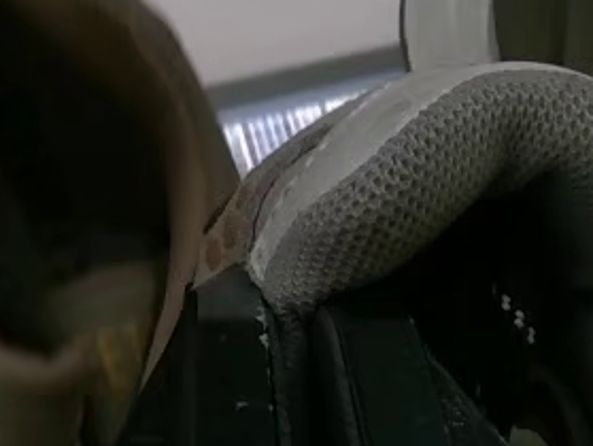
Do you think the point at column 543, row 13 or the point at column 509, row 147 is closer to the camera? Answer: The point at column 509, row 147 sits closer.
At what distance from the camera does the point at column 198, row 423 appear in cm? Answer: It's 7 cm away.
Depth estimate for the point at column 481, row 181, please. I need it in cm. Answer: Roughly 9 cm from the viewpoint.
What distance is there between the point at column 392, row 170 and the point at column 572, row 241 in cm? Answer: About 3 cm.
